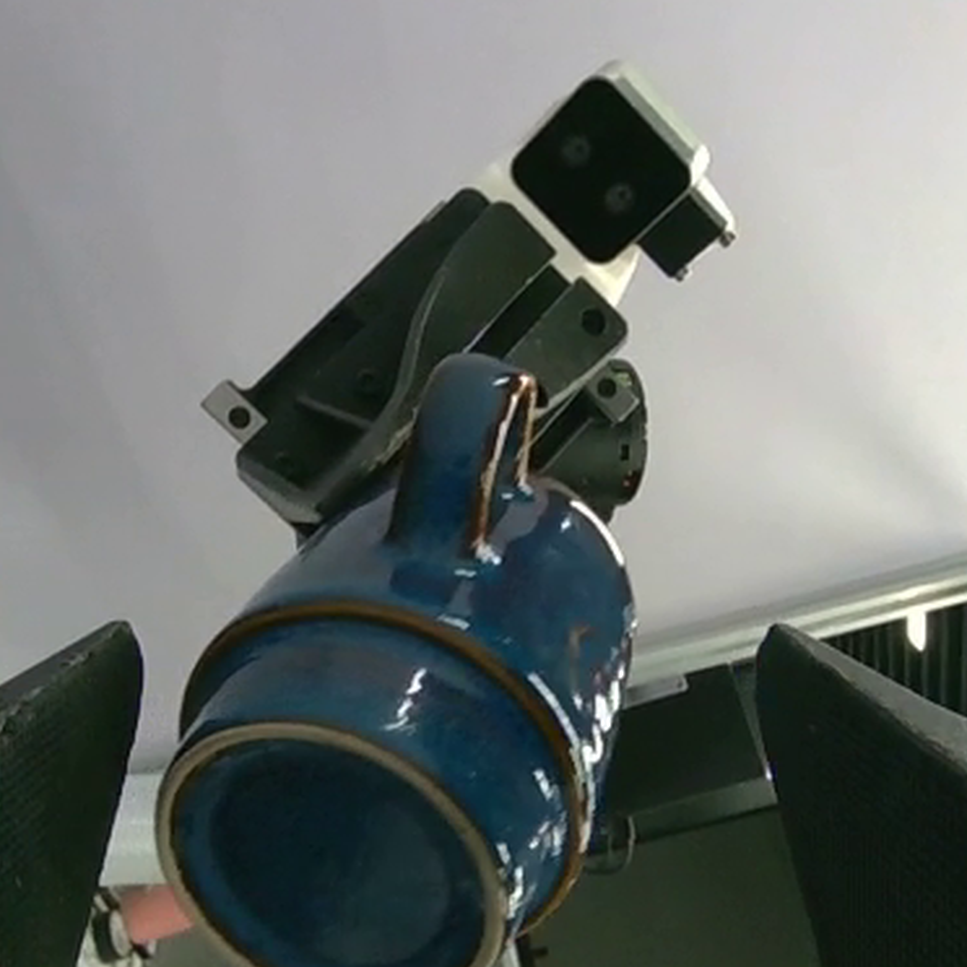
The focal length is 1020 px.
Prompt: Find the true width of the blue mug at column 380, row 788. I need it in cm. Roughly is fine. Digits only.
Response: 6

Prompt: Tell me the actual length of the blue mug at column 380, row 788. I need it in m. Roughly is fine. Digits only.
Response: 0.09

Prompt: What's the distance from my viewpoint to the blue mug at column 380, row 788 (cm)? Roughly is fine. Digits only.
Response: 13

